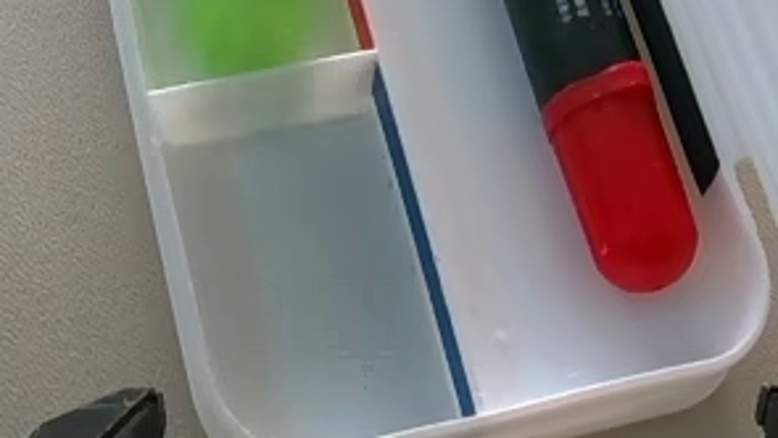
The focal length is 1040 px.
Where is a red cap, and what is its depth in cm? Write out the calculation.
Position in the image: (605, 130)
Endpoints: (590, 76), (660, 289)
Apparent span = sqrt((660 - 590)**2 + (289 - 76)**2) = 224 px
Actual span ~ 3.5 cm
Depth = focal length * actual span / apparent span = 1040 * 3.5 / 224 = 16.2 cm
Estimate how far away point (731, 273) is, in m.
0.159
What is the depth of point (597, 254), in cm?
16.3
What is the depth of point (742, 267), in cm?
15.7
